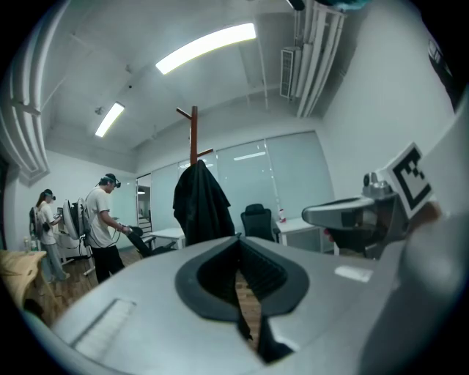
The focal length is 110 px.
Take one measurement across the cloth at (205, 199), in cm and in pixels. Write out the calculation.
True size ≈ 19.3 cm
Edge pixels: (173, 207), (225, 195)
Apparent size = √((225 - 173)² + (207 - 195)²) = 53 px
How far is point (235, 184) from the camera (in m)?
2.279
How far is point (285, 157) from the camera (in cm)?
212.1
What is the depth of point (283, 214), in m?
1.820
